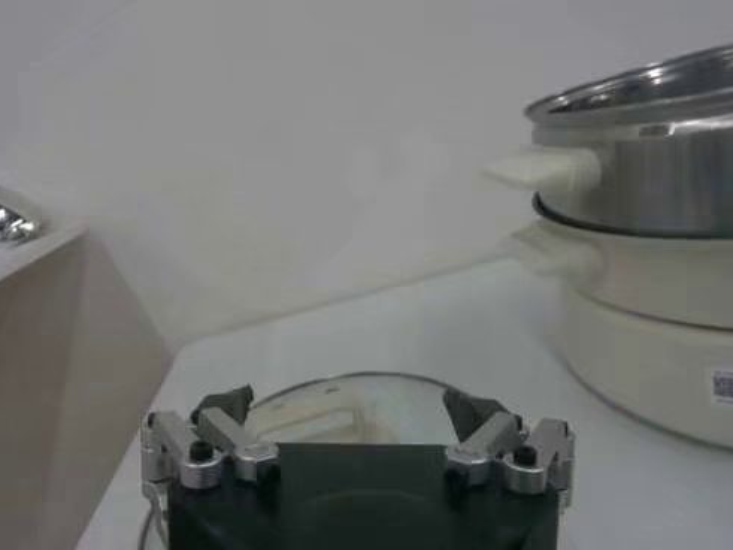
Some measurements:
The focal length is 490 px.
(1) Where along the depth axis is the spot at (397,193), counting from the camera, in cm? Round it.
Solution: 66 centimetres
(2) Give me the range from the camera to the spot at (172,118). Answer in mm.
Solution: 602 millimetres
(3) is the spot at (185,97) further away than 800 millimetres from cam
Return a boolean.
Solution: False
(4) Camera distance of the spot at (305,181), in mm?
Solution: 643 millimetres
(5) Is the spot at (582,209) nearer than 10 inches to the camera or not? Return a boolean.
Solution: False
